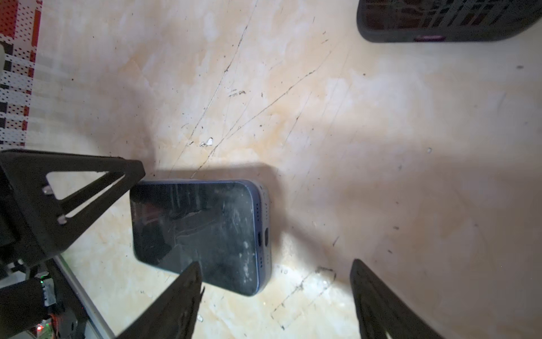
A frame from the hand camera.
Please estimate how far the phone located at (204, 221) lies ahead of the gripper tips along its pointing axis. I need it in millimetres. Return JSON.
Answer:
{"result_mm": 43}
Does aligning the hand with the phone involve moving right? Return JSON.
Answer:
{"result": false}
